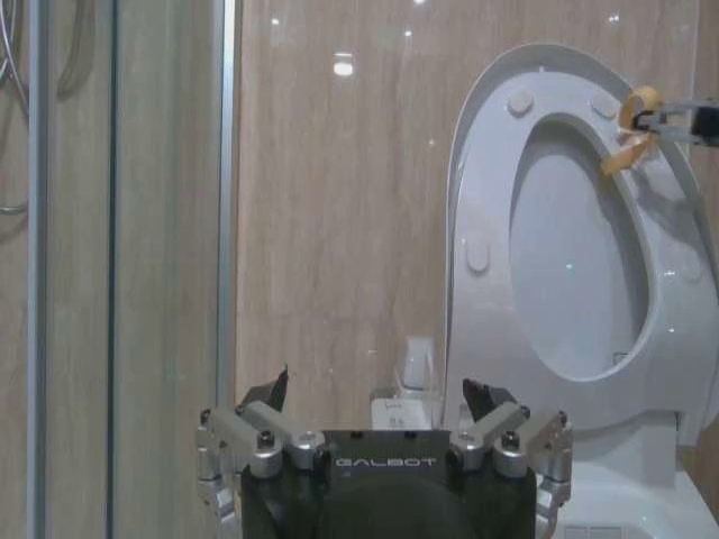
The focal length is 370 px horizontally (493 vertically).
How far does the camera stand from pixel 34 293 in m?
0.325

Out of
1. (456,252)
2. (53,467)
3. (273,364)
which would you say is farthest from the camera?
(273,364)

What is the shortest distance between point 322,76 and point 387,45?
0.512 ft

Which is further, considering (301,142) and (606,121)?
(301,142)

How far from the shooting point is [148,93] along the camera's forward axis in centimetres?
48.0

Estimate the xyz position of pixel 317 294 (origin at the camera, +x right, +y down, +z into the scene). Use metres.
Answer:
(-0.096, 0.024, 0.772)

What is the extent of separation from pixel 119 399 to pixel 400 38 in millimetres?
748

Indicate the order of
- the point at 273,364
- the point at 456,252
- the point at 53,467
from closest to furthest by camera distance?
the point at 53,467 < the point at 456,252 < the point at 273,364

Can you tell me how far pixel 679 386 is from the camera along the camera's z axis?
502 mm

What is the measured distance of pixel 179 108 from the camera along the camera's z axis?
58.8 centimetres

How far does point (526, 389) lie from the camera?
495 millimetres

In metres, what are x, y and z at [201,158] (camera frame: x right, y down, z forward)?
(-0.304, -0.171, 0.686)

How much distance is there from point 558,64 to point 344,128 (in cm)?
41.7

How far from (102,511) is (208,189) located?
429mm

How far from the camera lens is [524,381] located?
19.45 inches

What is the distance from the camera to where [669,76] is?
2.811 feet

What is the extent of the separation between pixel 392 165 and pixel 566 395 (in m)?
0.481

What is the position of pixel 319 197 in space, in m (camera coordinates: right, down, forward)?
(-0.093, -0.133, 0.784)

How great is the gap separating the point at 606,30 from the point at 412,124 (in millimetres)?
504

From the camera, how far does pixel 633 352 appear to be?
501 mm

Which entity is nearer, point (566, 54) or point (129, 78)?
point (129, 78)

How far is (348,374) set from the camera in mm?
769
